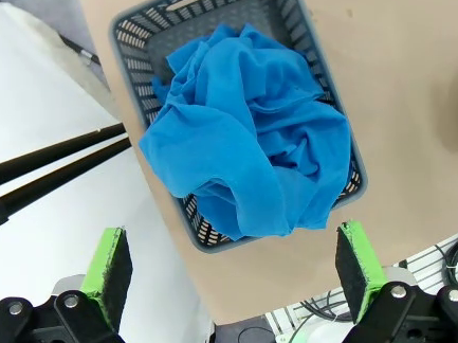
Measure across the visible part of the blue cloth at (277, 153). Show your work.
Actual size ≈ 22.3 cm
Edges: (168, 90), (341, 190)
Size in the image = √((341 − 168)² + (190 − 90)²) = 200 px
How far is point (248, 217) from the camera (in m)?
0.31
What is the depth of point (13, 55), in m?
1.09
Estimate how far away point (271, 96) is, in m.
0.39
